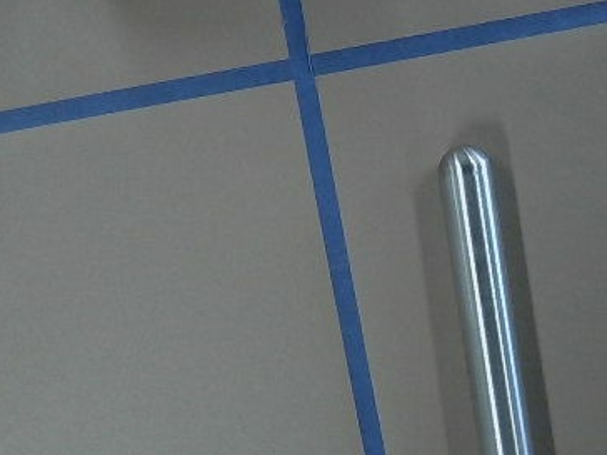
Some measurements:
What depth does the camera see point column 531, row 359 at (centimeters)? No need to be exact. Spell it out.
Thirty-six centimetres.
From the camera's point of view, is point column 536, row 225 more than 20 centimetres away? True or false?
True.
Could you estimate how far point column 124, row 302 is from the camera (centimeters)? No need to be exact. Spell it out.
Thirty-seven centimetres.
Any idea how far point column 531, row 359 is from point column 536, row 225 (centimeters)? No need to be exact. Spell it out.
Six centimetres.
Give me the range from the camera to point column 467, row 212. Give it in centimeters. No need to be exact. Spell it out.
Thirty-four centimetres.
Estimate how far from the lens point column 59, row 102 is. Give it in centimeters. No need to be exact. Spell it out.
Thirty-six centimetres.
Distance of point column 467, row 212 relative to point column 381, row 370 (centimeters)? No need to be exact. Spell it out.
Nine centimetres.
